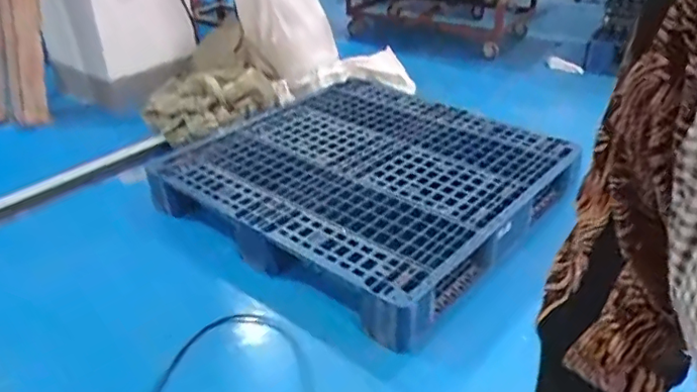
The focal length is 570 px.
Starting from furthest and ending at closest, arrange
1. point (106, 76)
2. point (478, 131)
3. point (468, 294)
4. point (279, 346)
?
point (106, 76) → point (478, 131) → point (468, 294) → point (279, 346)

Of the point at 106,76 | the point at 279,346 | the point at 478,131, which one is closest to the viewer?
the point at 279,346

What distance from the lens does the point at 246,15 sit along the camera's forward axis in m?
2.77

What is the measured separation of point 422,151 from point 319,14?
1.16 metres

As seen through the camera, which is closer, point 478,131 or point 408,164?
point 408,164

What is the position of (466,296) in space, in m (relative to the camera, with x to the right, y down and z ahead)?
(0.321, 0.274, 1.566)

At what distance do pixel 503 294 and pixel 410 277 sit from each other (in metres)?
0.37

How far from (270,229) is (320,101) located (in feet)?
2.92

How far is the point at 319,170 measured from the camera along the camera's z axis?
187.2cm

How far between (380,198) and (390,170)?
0.17 meters

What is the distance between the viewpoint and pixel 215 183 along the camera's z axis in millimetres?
1772

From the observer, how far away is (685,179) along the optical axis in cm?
25.1

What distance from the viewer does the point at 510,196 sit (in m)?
1.73

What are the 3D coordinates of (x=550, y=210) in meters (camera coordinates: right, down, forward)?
(0.650, 0.047, 1.850)

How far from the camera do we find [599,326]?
0.38m

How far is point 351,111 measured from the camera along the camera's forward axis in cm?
226.6

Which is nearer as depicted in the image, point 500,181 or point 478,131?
point 500,181

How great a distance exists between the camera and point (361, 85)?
2.50 meters

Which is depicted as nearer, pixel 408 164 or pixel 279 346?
pixel 279 346

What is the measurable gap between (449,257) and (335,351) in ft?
1.23

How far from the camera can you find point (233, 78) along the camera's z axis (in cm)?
239.6

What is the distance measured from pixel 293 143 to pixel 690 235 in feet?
5.91

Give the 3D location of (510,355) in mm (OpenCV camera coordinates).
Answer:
(429, 421, 1518)
